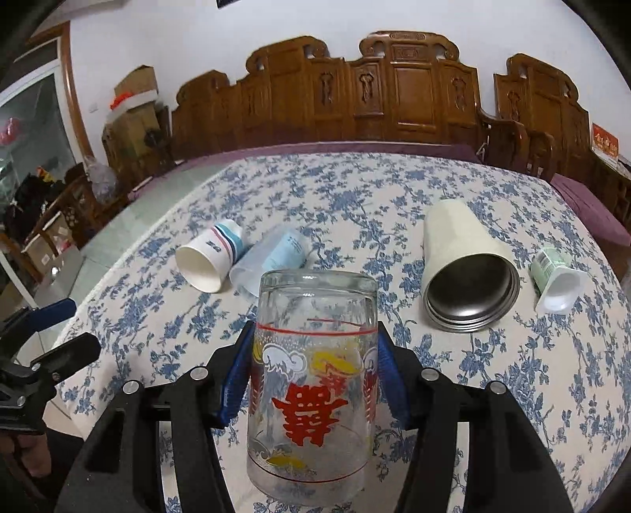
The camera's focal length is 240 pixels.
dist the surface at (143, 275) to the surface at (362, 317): 396 millimetres
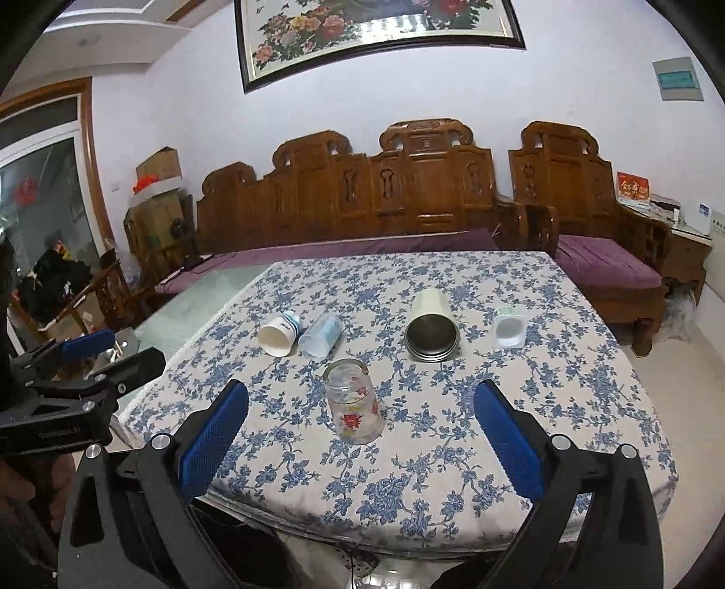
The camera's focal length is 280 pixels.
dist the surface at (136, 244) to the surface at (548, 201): 2823 millimetres
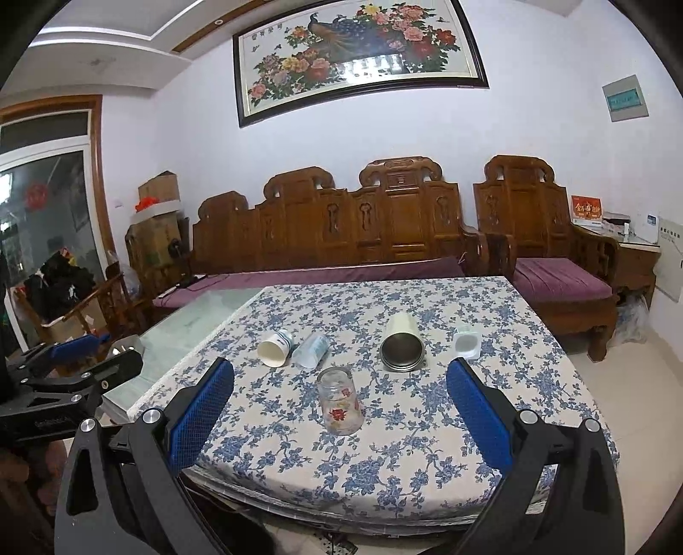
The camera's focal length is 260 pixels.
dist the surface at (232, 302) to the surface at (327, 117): 1350 millimetres
